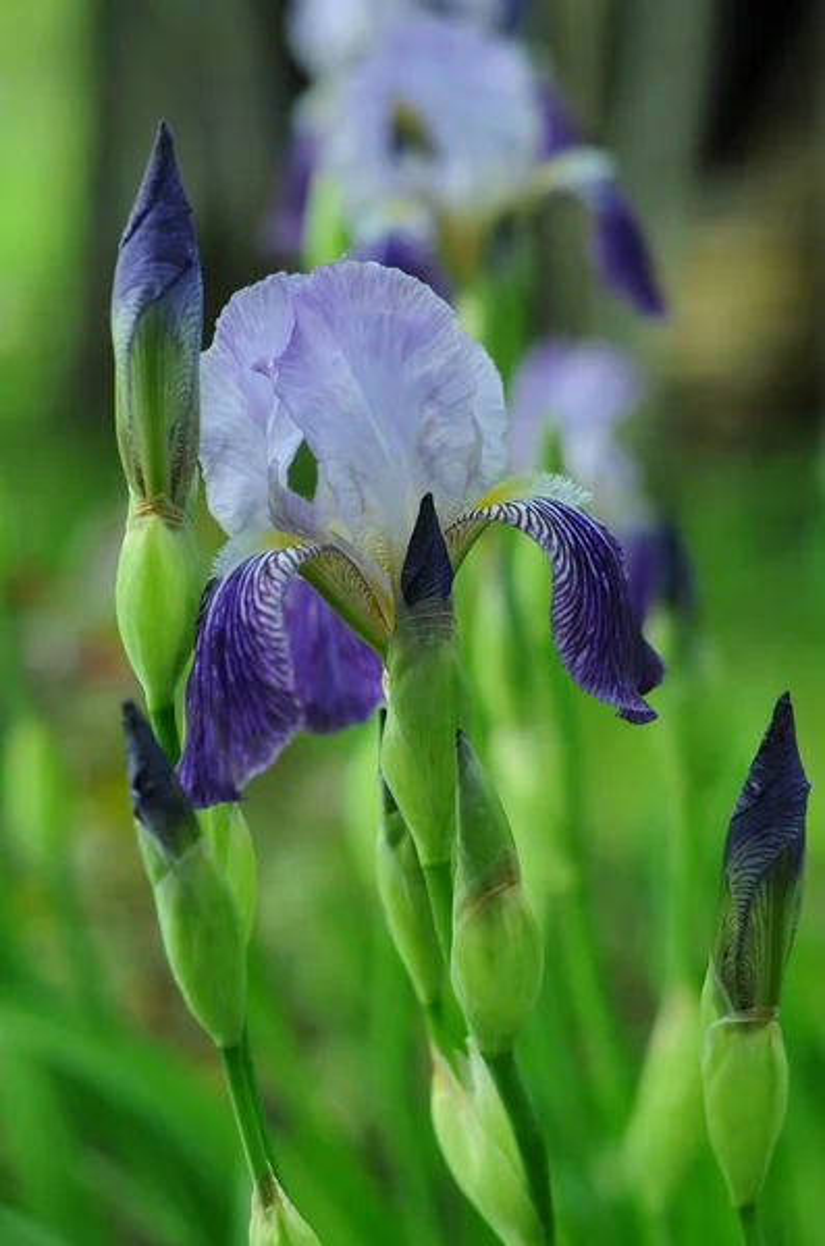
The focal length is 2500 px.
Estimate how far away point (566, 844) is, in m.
0.590
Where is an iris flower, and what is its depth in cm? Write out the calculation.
Position in the image: (364, 513)
Edges: (356, 717), (373, 264)
Apparent size = sqrt((373 - 356)^2 + (717 - 264)^2) = 453 px
Real size ≈ 7.4 cm
Distance = focal length * real size / apparent size = 2500 * 7.4 / 453 = 40.8 cm
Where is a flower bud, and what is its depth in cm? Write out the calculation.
Position in the image: (753, 964)
Edges: (732, 1201), (786, 694)
Apparent size = sqrt((786 - 732)^2 + (1201 - 694)^2) = 510 px
Real size ≈ 8.1 cm
Distance = focal length * real size / apparent size = 2500 * 8.1 / 510 = 39.7 cm
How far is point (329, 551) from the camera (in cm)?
41.3
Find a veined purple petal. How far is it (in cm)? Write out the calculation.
Position in the image: (242, 680)
Edges: (213, 804), (267, 553)
Apparent size = sqrt((267 - 213)^2 + (804 - 553)^2) = 257 px
Real size ≈ 4.1 cm
Distance = focal length * real size / apparent size = 2500 * 4.1 / 257 = 39.9 cm
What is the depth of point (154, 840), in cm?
39.1
